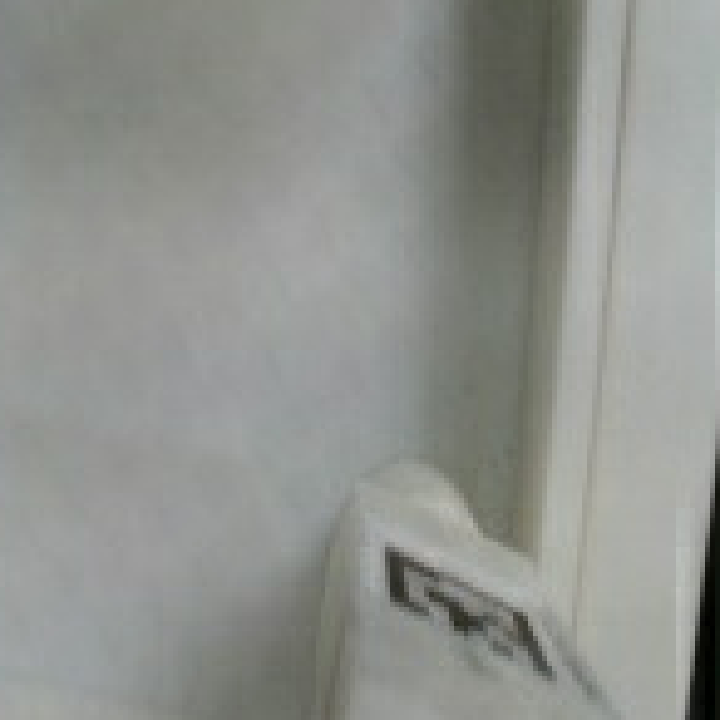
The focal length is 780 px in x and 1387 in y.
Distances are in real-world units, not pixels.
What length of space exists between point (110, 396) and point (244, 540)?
2.9cm

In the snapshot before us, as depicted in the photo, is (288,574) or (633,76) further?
(288,574)

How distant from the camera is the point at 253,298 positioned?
15.1 cm

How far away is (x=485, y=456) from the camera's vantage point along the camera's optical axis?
0.497ft

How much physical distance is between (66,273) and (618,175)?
0.330 ft

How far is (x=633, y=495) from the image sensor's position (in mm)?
125

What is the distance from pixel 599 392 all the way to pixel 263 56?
0.234 ft

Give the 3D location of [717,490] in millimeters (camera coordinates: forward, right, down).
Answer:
(155, 73, 15)

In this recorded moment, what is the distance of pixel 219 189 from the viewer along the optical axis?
15.1 centimetres

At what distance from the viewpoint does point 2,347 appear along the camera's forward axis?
15.2 centimetres

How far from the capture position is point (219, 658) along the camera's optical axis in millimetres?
154

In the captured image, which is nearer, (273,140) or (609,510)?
(609,510)

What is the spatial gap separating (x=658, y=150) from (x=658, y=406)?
2.3 centimetres

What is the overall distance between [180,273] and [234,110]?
0.020 meters

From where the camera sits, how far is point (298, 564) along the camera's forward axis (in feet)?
0.501

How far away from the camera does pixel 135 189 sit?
0.151 meters

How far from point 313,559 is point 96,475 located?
42 mm

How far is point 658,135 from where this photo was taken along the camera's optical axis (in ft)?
0.405

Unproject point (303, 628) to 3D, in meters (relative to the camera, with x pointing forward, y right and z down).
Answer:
(0.153, -0.011, 0.030)

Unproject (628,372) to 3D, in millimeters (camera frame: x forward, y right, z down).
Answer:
(125, 44, 1)

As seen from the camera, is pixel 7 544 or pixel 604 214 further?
pixel 7 544
